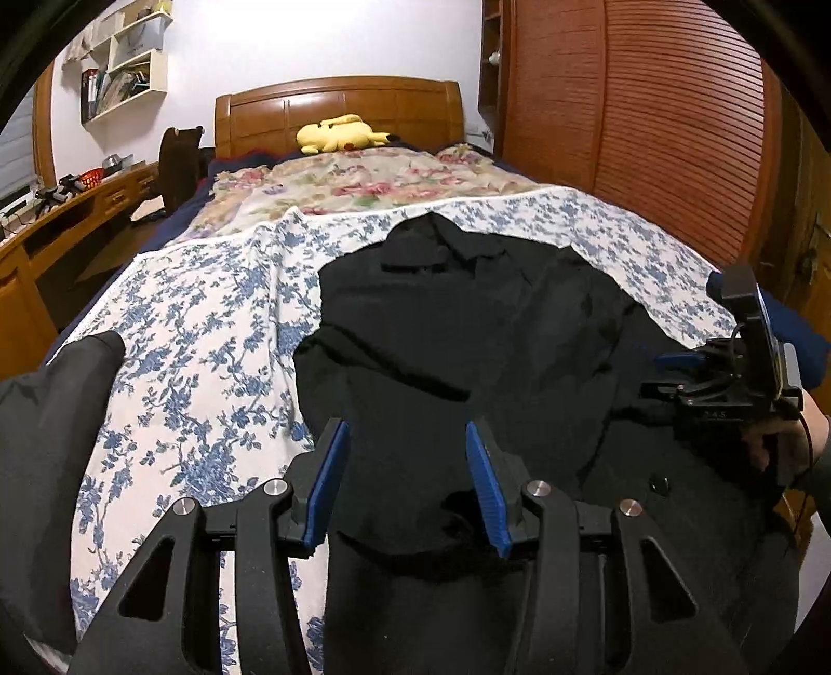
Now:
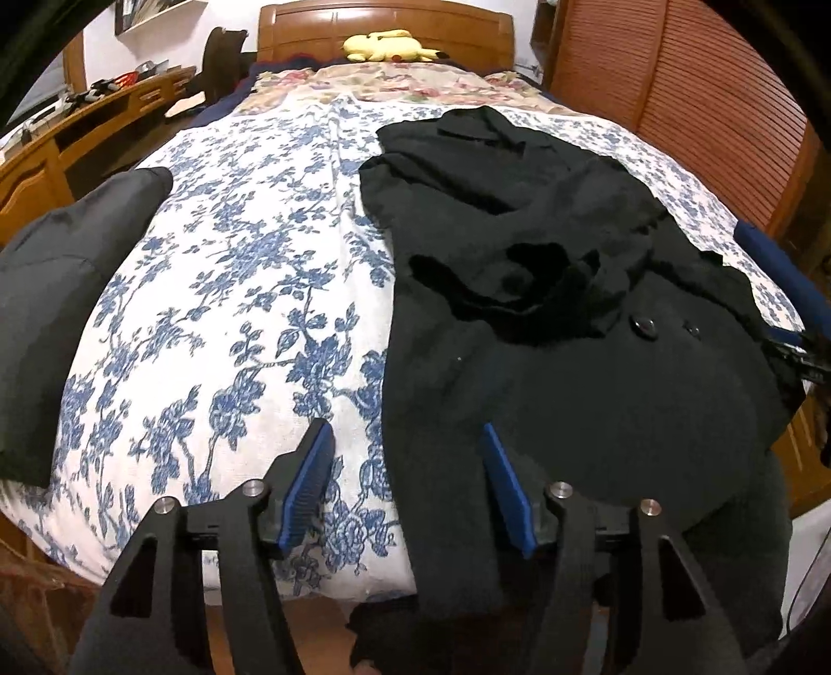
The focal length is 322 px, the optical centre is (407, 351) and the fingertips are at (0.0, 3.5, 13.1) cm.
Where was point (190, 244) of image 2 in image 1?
[146, 448]
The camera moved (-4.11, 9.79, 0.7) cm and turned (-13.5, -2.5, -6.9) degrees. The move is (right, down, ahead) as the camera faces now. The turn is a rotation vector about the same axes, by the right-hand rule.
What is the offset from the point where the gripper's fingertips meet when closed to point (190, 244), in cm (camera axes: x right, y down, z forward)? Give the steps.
Same point in image 1: (146, 448)
Lens distortion: too large to triangulate
Estimated depth ≈ 21.4 cm
Right of the camera ≈ -18.2 cm
Down from the camera ≈ -9.0 cm
From the fingertips = (right, down, depth) − fingertips = (-18.2, -9.0, 21.4) − (0.0, 3.5, 13.1) = (-18.2, -12.5, 8.3) cm
Between the fingers? no
